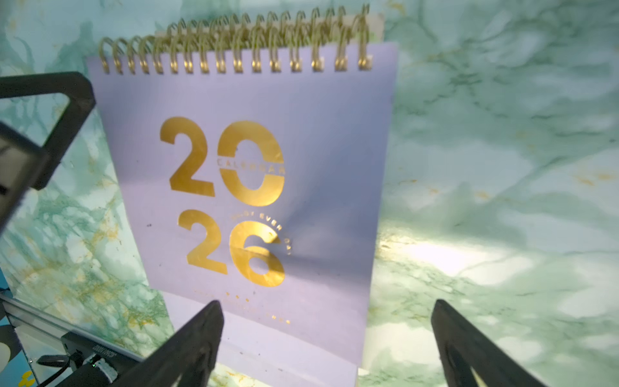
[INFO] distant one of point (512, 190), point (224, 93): point (512, 190)
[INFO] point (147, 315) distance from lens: 10 inches
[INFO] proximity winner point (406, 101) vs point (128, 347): point (406, 101)
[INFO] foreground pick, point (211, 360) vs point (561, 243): point (211, 360)
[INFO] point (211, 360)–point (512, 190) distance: 6 inches
